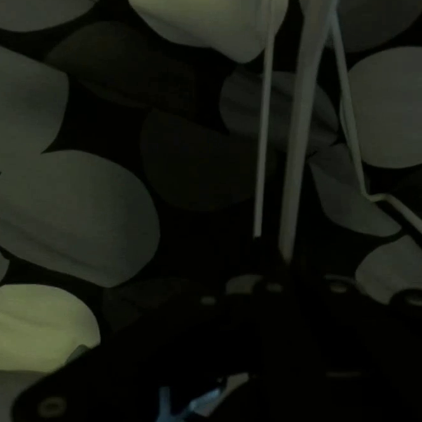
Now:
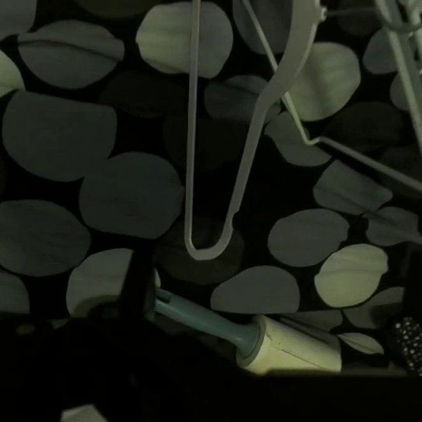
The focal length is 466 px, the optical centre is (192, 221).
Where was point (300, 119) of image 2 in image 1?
[362, 157]
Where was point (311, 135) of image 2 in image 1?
[372, 189]
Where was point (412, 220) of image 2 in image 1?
out of view
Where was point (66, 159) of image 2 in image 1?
out of view
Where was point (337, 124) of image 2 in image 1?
[419, 183]
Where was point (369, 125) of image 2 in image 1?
out of view
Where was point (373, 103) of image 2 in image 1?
out of view
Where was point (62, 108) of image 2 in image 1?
out of view
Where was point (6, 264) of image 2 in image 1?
out of view
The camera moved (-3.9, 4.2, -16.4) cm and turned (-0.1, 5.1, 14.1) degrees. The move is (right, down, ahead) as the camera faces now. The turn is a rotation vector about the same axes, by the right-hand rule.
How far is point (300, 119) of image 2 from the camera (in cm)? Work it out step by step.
Match in image 1: (362, 157)
Lens distortion: small
With the camera's turn undone = (362, 157) rotated by (0.1, -5.1, -14.1) degrees = (297, 124)
Shift in y = 124 - 119 = 5 px, too small to triangulate
Depth ~ 49.3 cm
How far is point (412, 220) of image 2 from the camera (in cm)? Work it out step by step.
Match in image 1: out of view, so can't triangulate
Depth ~ 51.9 cm
